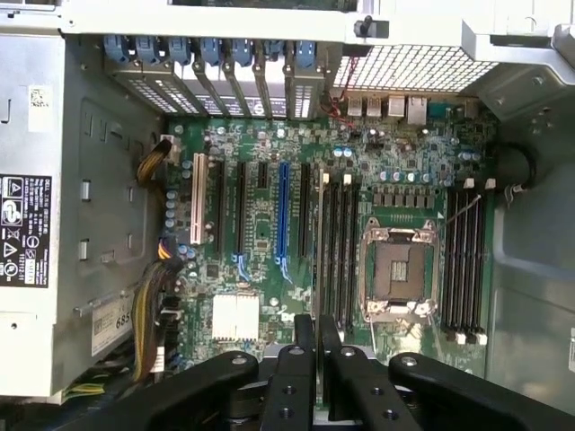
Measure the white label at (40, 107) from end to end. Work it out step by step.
Real span ≈ 2.7 cm
Endpoints: (40, 85), (40, 132)
Apparent span = 132 - 85 = 47 px
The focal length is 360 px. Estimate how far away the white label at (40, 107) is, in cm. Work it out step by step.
Distance from the camera = focal length · real span / apparent span = 360 · 2.7 / 47 = 20.7 cm
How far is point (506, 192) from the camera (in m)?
0.326
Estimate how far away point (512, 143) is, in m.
0.319
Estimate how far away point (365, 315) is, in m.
0.344
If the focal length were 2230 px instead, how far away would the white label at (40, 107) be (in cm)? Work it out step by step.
Distance from the camera = focal length · real span / apparent span = 2230 · 2.7 / 47 = 128.1 cm
